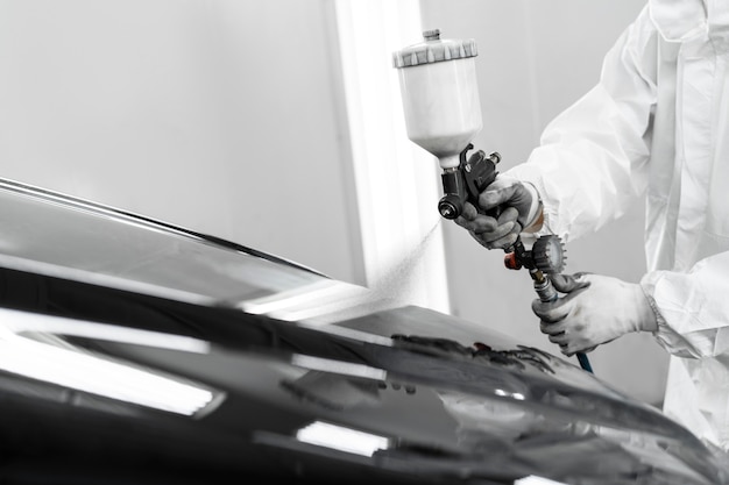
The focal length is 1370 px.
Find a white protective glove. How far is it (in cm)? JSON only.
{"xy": [593, 312], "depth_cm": 168.9}
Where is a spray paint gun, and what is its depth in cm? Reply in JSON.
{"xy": [451, 141], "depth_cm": 146.0}
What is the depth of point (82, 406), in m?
0.990
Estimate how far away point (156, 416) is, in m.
0.994
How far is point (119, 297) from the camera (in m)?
1.084
